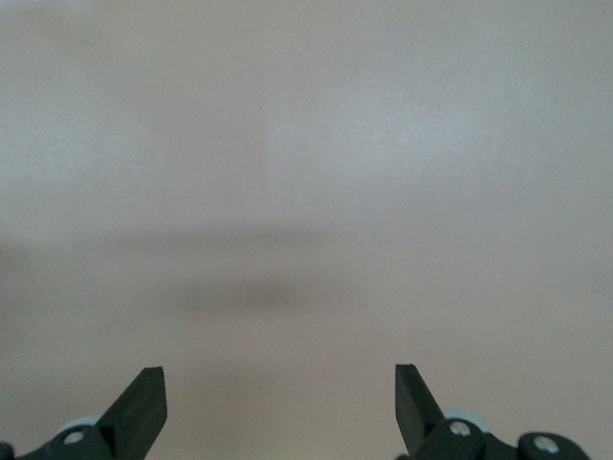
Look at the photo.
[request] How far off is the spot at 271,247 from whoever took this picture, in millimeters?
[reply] It's about 603 mm away.
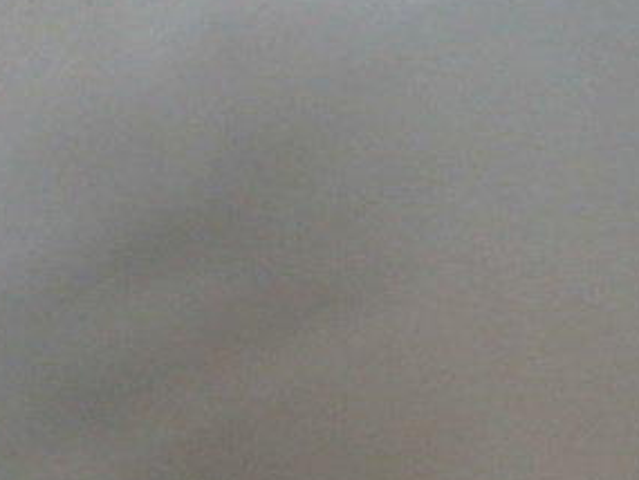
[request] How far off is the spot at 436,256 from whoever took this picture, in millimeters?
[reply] It's about 496 mm away.
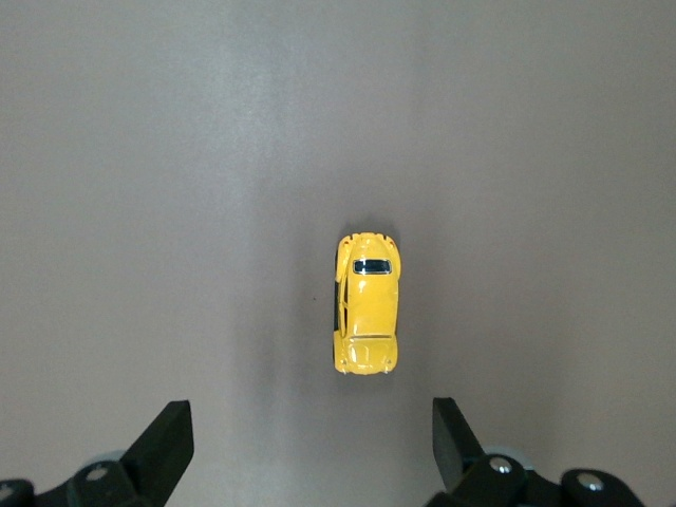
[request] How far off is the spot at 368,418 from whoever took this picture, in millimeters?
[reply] It's about 334 mm away.
